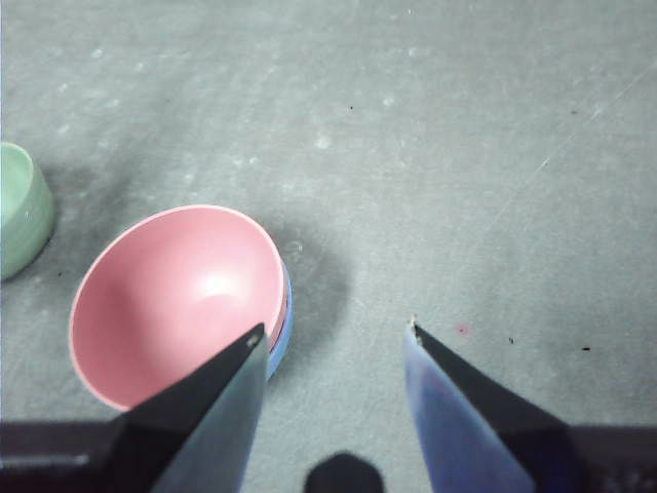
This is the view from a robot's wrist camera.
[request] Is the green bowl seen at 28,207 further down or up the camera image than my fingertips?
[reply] The green bowl seen at 28,207 is further up in the camera image.
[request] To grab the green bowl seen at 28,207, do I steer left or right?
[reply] left
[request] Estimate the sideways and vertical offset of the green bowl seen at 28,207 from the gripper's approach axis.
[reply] Shift 26.0 centimeters left and 4.0 centimeters down.
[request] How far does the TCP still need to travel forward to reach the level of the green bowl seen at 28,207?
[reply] Around 26.3 centimeters to go.
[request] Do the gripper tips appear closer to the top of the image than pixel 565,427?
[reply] Yes.
